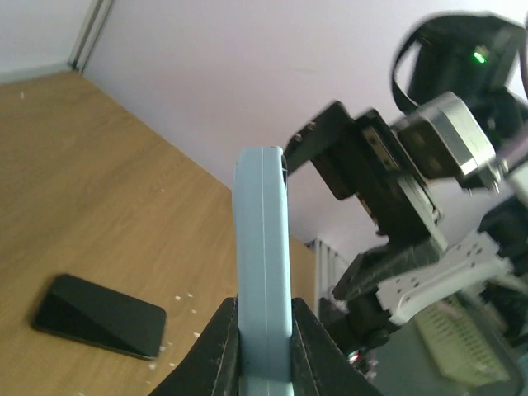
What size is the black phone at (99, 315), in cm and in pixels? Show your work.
True size ≈ 14.4 cm
Edges: (43, 299), (163, 333)
Size in pixels = √((163 - 43)² + (333 - 299)²) = 125 px
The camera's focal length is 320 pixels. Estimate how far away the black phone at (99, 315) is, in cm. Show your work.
Distance = focal length × true size / size in pixels = 320 × 14.4 / 125 = 36.9 cm
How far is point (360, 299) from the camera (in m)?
0.561
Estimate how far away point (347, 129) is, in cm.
24.7
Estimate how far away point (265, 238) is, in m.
0.074
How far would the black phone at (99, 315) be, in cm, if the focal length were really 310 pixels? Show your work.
Distance = focal length × true size / size in pixels = 310 × 14.4 / 125 = 35.7 cm
